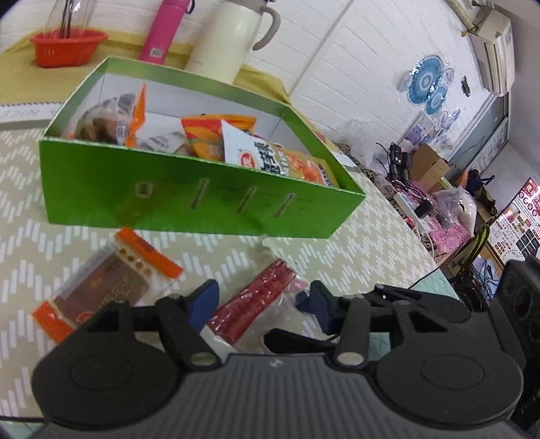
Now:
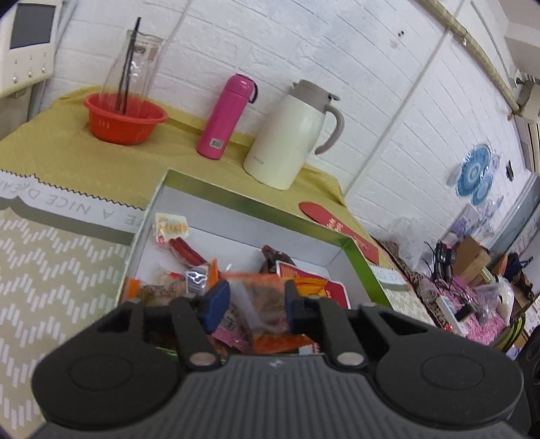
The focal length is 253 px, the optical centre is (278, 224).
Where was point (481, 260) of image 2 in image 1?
[439, 169]
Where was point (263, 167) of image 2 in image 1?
[202, 67]
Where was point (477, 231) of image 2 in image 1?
[433, 141]
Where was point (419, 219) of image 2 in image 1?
[371, 122]
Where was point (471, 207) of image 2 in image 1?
[425, 116]
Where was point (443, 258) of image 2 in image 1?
[398, 160]
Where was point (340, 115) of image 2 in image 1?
[276, 14]
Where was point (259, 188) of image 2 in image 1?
hidden
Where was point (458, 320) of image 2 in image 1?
[419, 216]
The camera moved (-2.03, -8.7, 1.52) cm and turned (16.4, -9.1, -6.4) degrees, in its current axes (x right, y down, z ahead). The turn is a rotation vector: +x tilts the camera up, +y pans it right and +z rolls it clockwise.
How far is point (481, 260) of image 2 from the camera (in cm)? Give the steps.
In image 1: (439, 169)
Lens distortion: too large to triangulate
Depth ≈ 117.7 cm
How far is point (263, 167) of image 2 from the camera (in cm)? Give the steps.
In image 1: (202, 67)
Lens distortion: too large to triangulate
Depth ≈ 56.4 cm
